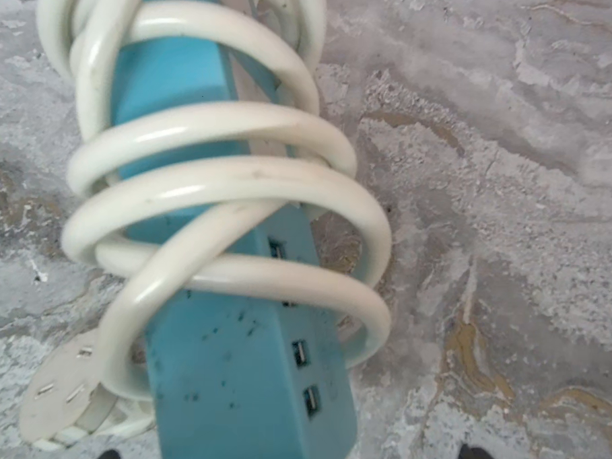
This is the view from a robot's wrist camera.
So how far away from us is the point at (176, 43) in this picture? The range from the camera to the point at (176, 43) is 0.104 metres.
Would the point at (528, 225) be more than 0.07 metres from the camera in this shot? yes
what depth is the point at (24, 253) at The range from the camera to the point at (24, 253) is 0.171 metres.
In this picture, how far from the camera is the point at (43, 243)? Relative to the camera, the point at (43, 243) sits at a depth of 0.171 metres.
What's the length of the vector from the point at (64, 200) to the point at (176, 43)? The straight-line distance between the point at (64, 200) and the point at (176, 43) is 0.098 metres.
